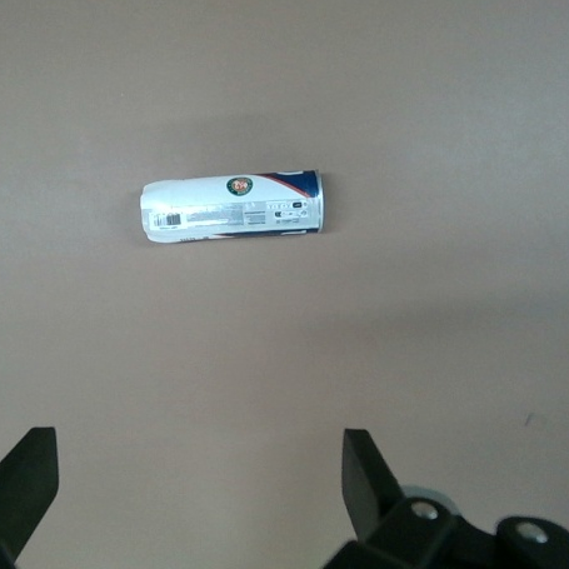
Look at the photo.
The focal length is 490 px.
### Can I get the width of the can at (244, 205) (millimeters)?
About 71 mm across.

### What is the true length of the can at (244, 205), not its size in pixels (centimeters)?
around 20.8 cm

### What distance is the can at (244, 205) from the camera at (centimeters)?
The depth is 55.2 cm.

